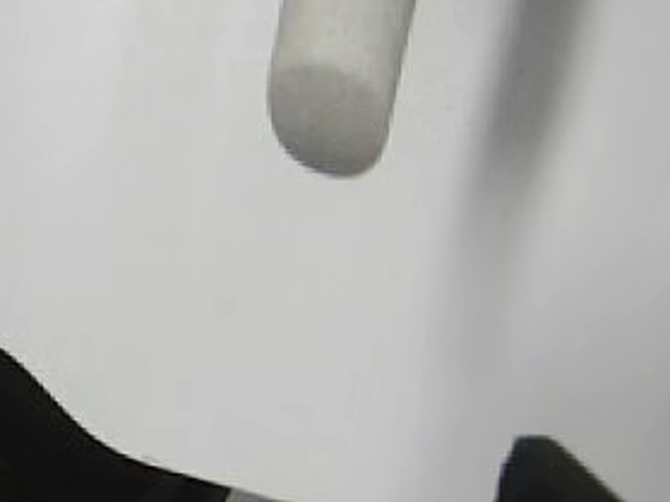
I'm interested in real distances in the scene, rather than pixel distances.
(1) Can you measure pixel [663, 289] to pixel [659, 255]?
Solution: 0.9 cm
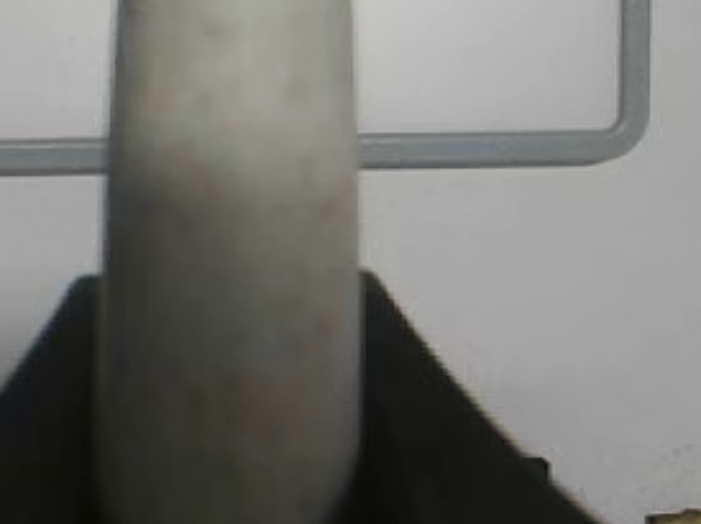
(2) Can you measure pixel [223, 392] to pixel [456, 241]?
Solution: 24.6 cm
